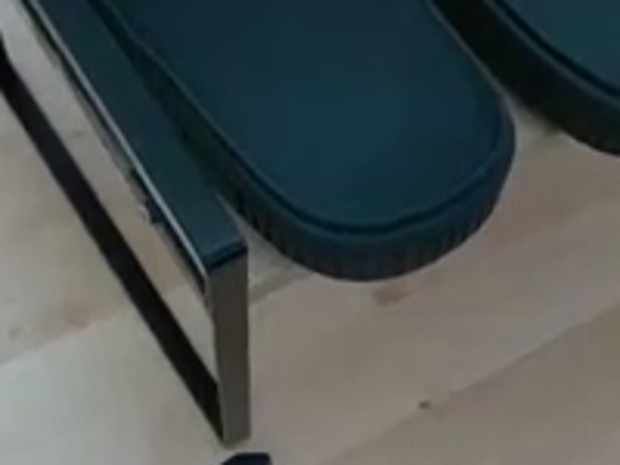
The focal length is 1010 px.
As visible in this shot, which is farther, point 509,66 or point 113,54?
point 509,66

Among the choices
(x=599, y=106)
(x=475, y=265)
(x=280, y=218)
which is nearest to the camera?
(x=280, y=218)

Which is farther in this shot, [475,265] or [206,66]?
[475,265]

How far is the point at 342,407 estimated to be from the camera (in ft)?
1.324

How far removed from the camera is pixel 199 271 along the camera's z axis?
0.754ft

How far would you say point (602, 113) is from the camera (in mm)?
269

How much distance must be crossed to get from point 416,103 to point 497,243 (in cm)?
20.4

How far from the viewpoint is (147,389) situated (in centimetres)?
39.7

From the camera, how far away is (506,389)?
418mm

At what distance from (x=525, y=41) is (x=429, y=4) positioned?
28 mm

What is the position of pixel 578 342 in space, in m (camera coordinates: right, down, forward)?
(0.119, 0.049, 0.432)

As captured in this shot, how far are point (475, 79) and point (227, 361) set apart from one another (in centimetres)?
10.7

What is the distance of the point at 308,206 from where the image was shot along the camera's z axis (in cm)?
23.9

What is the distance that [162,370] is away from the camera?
1.317 feet

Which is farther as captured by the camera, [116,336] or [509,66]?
[116,336]

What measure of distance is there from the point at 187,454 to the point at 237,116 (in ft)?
0.587

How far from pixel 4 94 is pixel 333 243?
0.260 metres

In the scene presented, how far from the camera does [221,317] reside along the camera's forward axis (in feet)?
0.851

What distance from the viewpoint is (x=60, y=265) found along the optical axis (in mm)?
417

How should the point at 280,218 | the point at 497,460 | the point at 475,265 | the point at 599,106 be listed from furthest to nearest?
the point at 475,265 > the point at 497,460 > the point at 599,106 > the point at 280,218

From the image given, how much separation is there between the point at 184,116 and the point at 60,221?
188 millimetres

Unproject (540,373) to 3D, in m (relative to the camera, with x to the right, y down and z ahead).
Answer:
(0.100, 0.061, 0.423)

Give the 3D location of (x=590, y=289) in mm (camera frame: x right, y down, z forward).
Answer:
(128, 26, 446)
